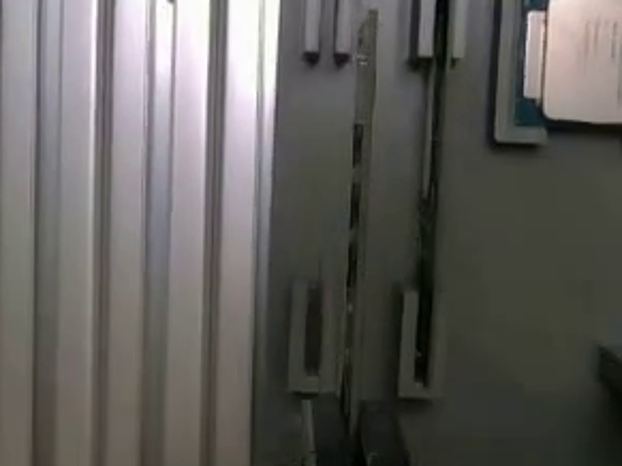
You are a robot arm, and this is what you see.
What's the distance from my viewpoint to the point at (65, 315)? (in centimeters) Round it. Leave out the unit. 30
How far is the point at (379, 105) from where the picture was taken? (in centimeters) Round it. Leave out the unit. 29
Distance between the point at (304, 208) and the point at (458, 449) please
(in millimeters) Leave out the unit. 102
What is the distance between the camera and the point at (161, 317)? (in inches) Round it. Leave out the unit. 12
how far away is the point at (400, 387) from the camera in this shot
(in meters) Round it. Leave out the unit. 0.28
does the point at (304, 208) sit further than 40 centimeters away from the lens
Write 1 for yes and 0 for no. 0
